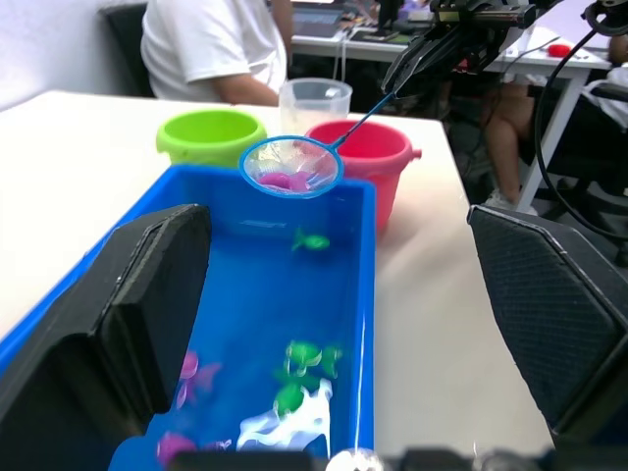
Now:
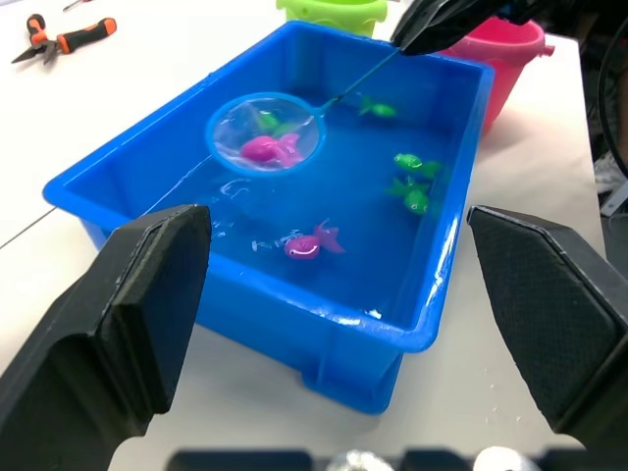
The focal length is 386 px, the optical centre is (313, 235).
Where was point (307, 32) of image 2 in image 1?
[192, 174]
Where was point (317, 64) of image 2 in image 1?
[207, 202]
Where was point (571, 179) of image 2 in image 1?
[471, 259]
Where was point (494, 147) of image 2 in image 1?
[395, 244]
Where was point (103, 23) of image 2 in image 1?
out of view
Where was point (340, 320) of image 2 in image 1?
out of view
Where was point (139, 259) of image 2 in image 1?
on the gripper
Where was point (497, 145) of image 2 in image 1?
[397, 241]
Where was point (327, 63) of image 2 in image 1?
[217, 199]
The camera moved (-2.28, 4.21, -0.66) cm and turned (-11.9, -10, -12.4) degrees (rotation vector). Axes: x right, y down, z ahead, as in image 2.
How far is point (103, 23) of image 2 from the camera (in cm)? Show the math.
Same point in image 1: out of view, so can't triangulate
Estimated depth ≈ 46.3 cm
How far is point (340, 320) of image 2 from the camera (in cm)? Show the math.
Same point in image 1: out of view, so can't triangulate
Estimated depth ≈ 14.4 cm
